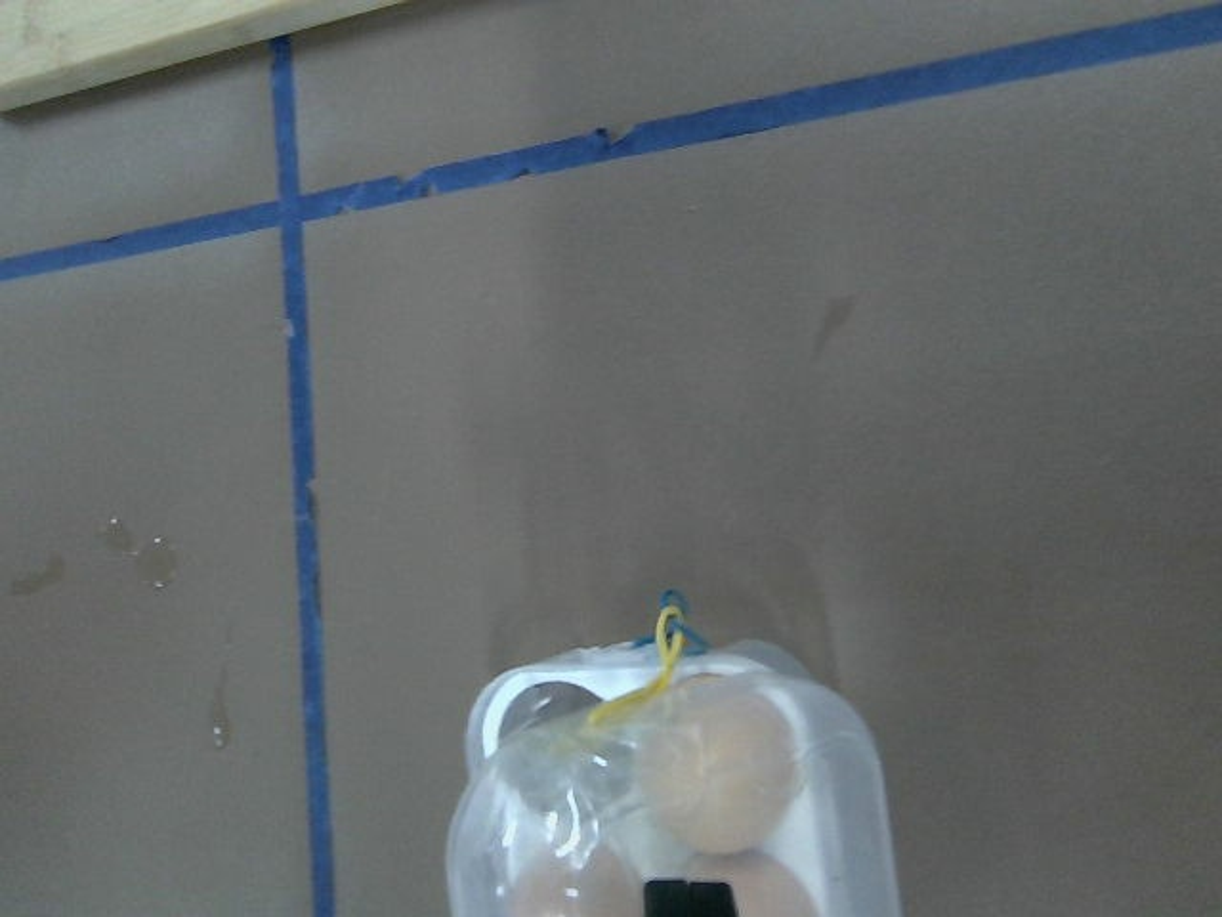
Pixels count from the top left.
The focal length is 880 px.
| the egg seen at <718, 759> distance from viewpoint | 8.8 inches |
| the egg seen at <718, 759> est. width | 1.5 inches |
